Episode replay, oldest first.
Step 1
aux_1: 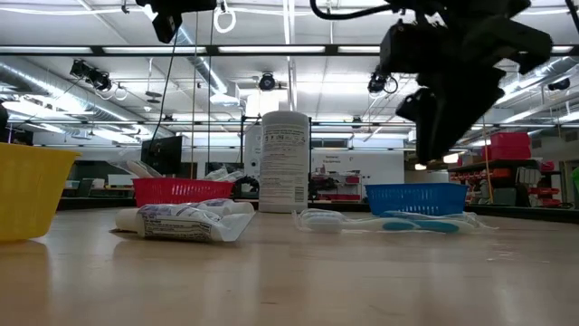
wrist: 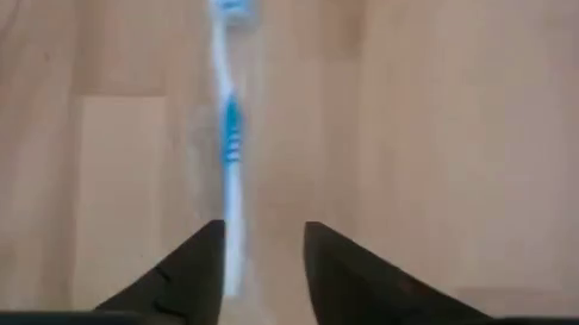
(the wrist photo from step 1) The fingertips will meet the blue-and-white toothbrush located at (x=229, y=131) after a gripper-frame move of 13mm left, 8mm up and 83mm forward.
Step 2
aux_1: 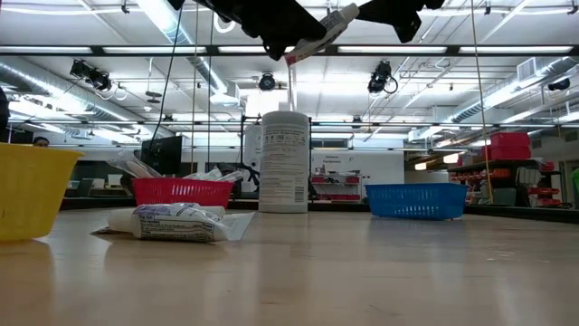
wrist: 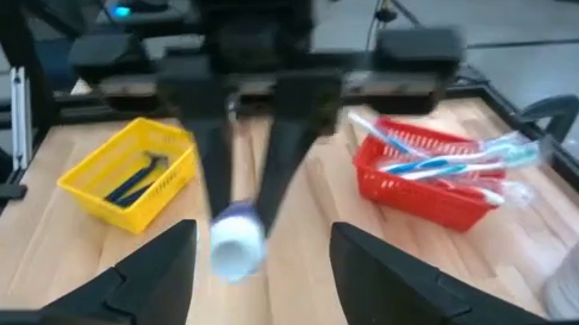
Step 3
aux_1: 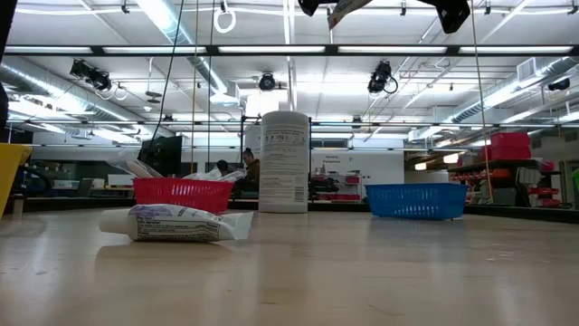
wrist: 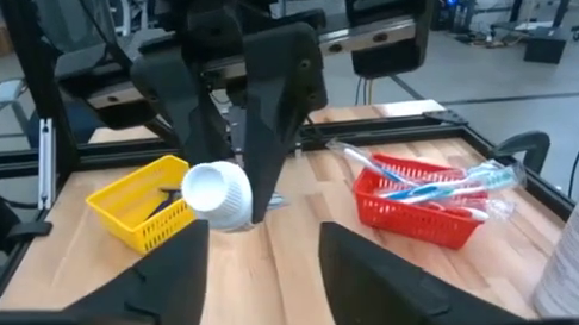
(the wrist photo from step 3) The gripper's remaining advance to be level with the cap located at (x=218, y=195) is 10mm.
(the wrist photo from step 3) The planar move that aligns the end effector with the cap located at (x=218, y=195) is 15mm left and 7mm up.
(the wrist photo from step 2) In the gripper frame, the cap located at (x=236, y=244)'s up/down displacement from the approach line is 10mm down.
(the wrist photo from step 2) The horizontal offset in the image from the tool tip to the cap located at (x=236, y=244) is 10mm left.
